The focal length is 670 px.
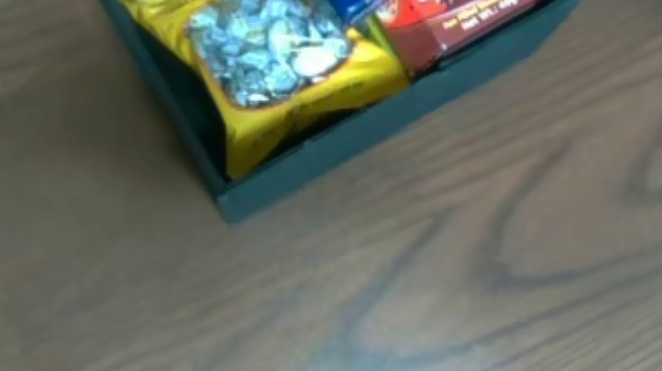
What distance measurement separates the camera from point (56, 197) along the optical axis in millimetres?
368

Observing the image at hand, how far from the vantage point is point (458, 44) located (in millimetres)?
325

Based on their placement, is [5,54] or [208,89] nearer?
[208,89]

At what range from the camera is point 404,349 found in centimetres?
36.4

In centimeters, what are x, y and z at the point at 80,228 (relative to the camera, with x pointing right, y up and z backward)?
(-14.1, -2.4, -36.5)

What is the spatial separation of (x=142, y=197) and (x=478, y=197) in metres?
0.191

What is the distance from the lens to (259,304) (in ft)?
1.191

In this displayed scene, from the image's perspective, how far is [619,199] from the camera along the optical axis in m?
0.392

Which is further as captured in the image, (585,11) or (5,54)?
(585,11)

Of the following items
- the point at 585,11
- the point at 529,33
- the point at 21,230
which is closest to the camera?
the point at 529,33

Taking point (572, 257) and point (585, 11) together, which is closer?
point (572, 257)

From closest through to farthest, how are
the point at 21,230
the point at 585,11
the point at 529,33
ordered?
the point at 529,33
the point at 21,230
the point at 585,11

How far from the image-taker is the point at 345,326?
36.4 centimetres

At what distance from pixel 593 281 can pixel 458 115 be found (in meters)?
0.120

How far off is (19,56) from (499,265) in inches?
11.93

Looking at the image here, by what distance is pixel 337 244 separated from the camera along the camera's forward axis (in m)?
0.374

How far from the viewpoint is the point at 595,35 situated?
1.358 feet

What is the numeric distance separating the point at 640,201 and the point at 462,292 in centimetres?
11.6

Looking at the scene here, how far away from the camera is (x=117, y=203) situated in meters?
0.370

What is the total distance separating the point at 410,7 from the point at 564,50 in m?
0.130

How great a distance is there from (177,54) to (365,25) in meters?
0.102

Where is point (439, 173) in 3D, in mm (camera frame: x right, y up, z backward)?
(61, 6, -388)

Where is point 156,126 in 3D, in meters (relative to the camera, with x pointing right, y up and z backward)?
(-0.101, 0.034, -0.381)
